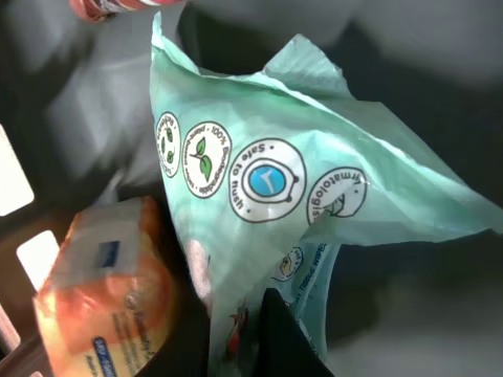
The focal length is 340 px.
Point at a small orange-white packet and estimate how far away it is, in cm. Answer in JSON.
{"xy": [105, 298], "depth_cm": 7.9}
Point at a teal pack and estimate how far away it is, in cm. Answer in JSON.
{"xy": [301, 173], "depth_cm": 7.5}
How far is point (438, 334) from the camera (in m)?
0.109
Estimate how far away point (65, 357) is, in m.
0.083
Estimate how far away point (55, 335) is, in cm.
8.1
